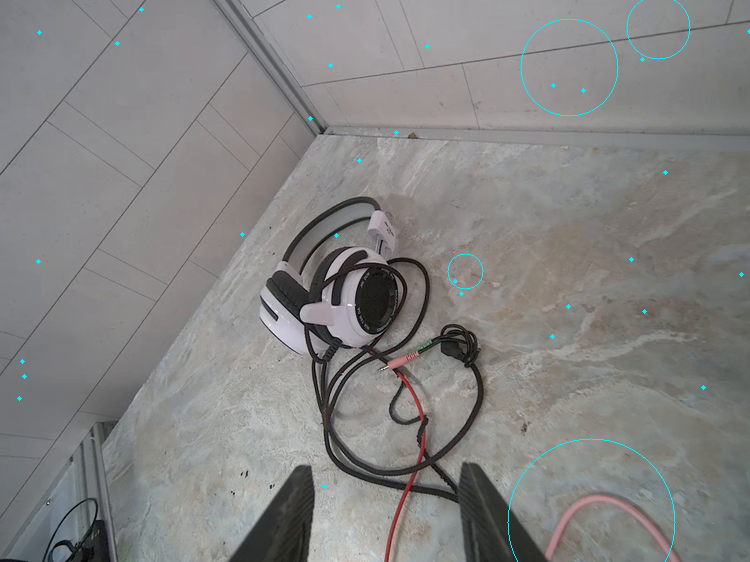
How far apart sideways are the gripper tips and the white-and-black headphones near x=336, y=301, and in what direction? left 4.2 centimetres
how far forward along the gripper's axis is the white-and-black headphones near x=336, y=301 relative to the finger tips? about 20.6 centimetres
